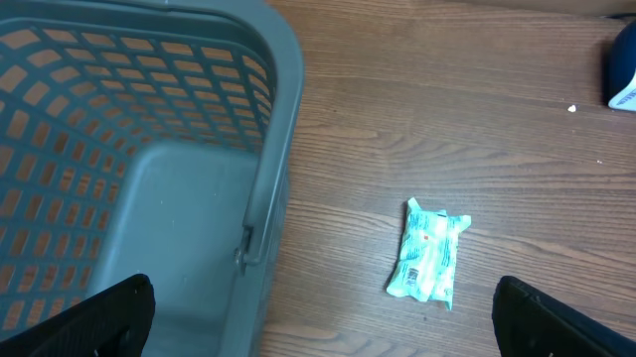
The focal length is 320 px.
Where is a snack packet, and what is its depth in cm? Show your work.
Position in the image: (422, 279)
Opposite edges: (418, 299), (440, 211)
Span in pixels = sqrt((440 - 418)**2 + (299 - 211)**2) = 91 px
Physical span ~ 11.6 cm
Depth = focal length * physical span / span in pixels = 320 * 11.6 / 91 = 40.8 cm
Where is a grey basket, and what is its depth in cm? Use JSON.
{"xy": [151, 85], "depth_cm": 31.8}
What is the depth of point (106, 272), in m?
0.438
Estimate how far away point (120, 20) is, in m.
0.235
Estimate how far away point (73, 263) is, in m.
0.388
